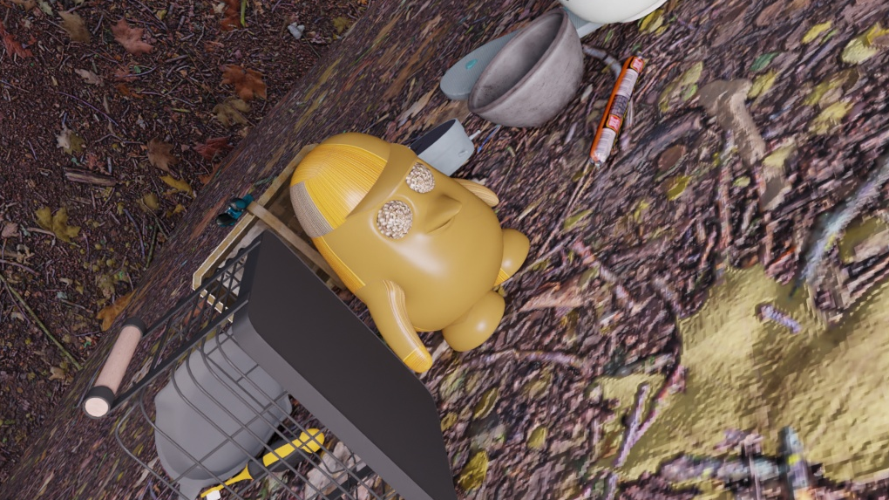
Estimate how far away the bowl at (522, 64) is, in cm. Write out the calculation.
Endpoints: (568, 15), (471, 112)
Real size: about 15.0 cm
Size in the image = sqrt((568 - 471)^2 + (112 - 15)^2) = 137 px
Focal length: about 800 px
Distance from the camera = focal length * real size / size in the image = 800 * 15.0 / 137 = 87.6 cm
